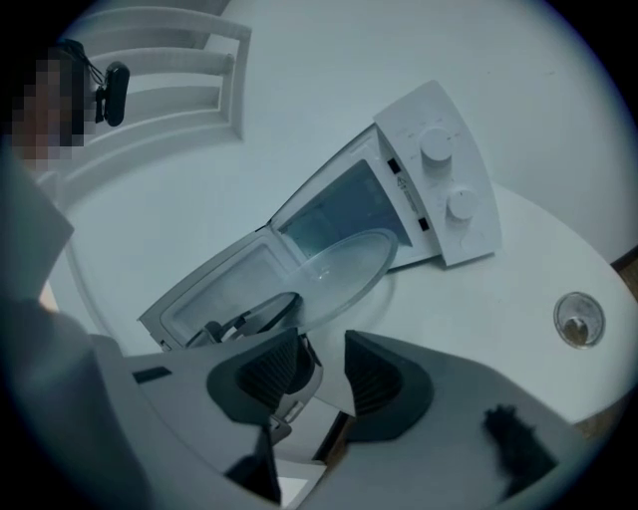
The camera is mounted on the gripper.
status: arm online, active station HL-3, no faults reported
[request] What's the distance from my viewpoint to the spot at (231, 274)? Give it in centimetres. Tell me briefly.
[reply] It's roughly 29.8 centimeters from the lens.
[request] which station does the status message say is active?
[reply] HL-3
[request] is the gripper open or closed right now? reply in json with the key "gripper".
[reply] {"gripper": "open"}
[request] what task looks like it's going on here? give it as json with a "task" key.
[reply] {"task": "handling the clear glass plate at the open microwave"}
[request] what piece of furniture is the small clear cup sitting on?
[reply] the white table
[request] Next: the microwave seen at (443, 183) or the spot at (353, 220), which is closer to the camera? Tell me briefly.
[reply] Looks like the microwave seen at (443, 183).
